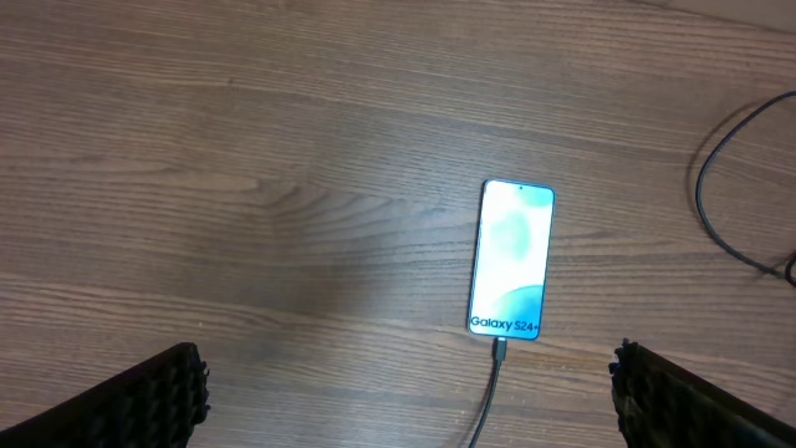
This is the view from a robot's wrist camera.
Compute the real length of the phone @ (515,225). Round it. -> 16 cm
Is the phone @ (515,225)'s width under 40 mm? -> no
